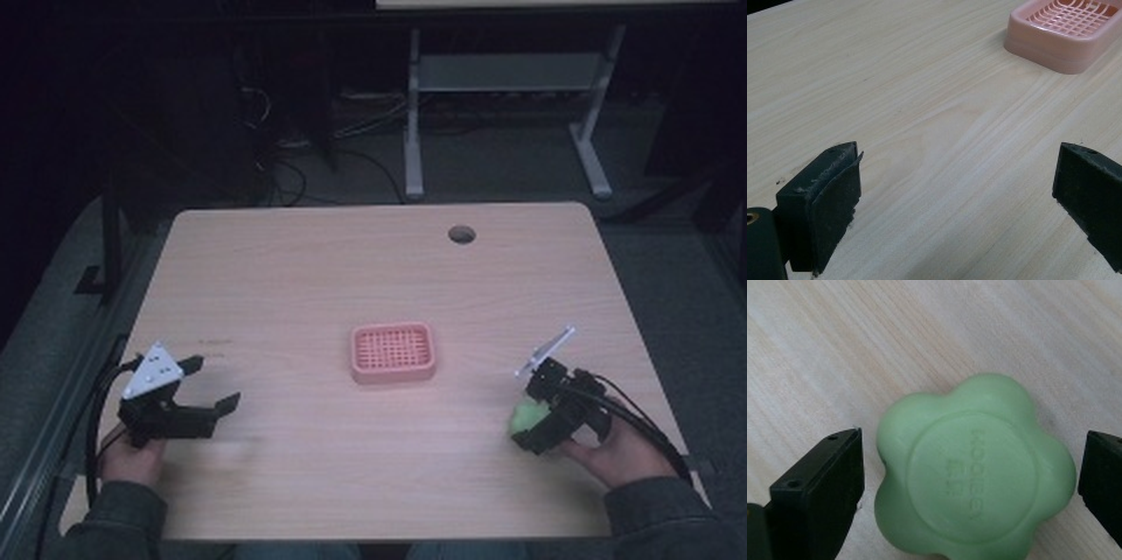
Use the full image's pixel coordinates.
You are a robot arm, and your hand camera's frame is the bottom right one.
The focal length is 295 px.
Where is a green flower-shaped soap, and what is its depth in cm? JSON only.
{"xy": [972, 476], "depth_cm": 8.7}
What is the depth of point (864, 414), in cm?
12.3
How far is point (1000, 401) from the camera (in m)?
0.090
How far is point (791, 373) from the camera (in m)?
0.123
